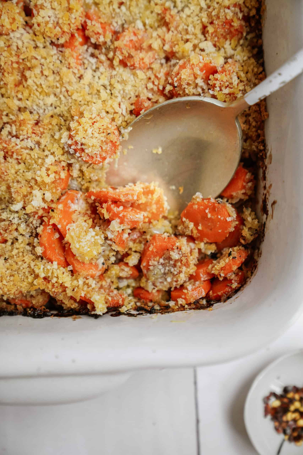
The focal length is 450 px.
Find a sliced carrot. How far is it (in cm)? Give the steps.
Pixel: (117, 194)
Opposite edges: (86, 194), (142, 193)
Size in the image = sqrt((142 - 86)**2 + (194 - 193)**2) = 56 px
Physical size ~ 2.6 cm
Distance = focal length * physical size / size in the image = 450 * 2.6 / 56 = 20.9 cm
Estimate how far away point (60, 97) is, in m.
0.212
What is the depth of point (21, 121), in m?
0.211
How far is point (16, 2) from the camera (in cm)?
21.0
